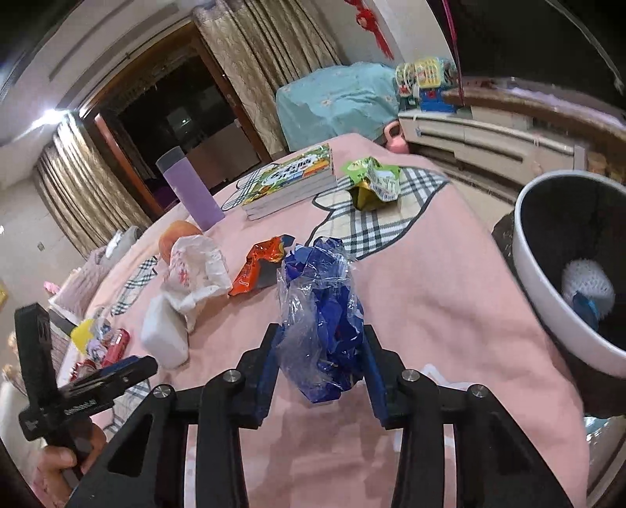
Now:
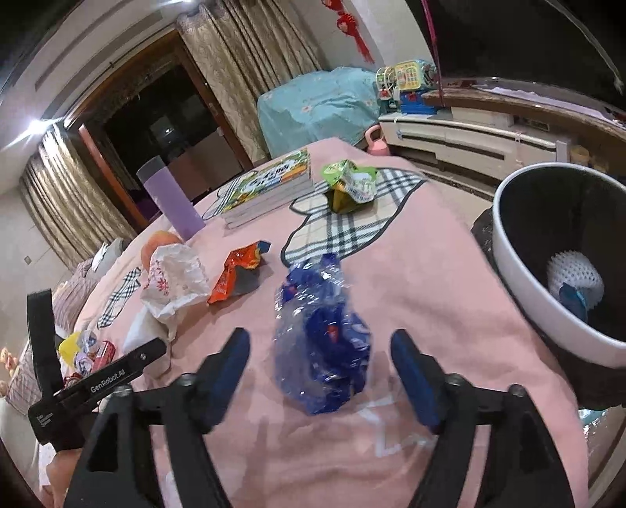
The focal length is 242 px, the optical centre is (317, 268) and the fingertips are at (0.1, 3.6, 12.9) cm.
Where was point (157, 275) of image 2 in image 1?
[178, 266]
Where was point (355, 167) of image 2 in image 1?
[378, 164]
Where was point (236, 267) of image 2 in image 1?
[260, 260]
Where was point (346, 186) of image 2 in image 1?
[371, 184]
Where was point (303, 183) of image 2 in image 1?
[325, 178]
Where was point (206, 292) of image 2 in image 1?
[227, 285]
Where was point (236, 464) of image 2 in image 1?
[255, 457]
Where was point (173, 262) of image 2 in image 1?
[195, 253]
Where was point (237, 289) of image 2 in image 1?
[260, 282]
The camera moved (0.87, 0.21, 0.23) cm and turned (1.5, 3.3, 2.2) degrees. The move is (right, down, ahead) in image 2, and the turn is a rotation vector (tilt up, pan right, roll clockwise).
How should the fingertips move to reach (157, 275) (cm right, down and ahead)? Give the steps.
In image 1: (178, 266)
Lens distortion: too large to triangulate
Depth ~ 21.0 cm
Right of the camera ~ -16.7 cm
Down from the camera ~ 0.7 cm
From the fingertips = (right, down, depth) - fingertips = (-16.7, 0.7, 21.0) - (0.1, 3.6, 12.9) = (-16.8, -2.9, 8.1) cm
Between the fingers? no
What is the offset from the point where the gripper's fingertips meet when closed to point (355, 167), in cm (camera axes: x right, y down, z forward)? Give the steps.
In image 1: (378, 164)
Lens distortion: small
Without the rotation = (378, 164) rotated by (-1.5, -3.3, -2.2) degrees = (359, 171)
Shift in x = 359 - 355 = 4 px, too small to triangulate
Depth ~ 30.7 cm
Right of the camera ~ 5.1 cm
Down from the camera ~ -13.8 cm
From the fingertips = (right, down, depth) - fingertips = (5.1, -13.8, 30.7) - (0.1, 3.6, 12.9) = (5.0, -17.4, 17.8) cm
Between the fingers? no
